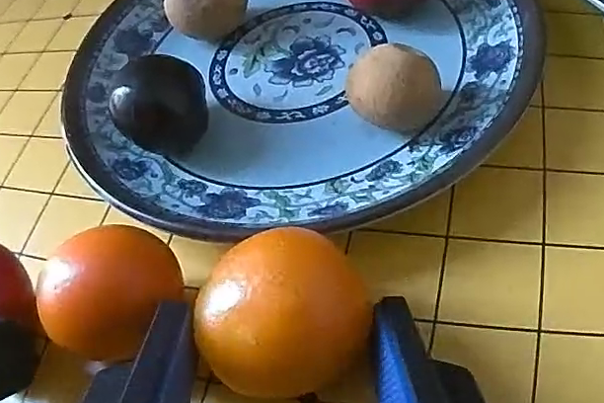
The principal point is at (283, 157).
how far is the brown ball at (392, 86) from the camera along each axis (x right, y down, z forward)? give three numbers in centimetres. [2.5, -1.7, 14.2]
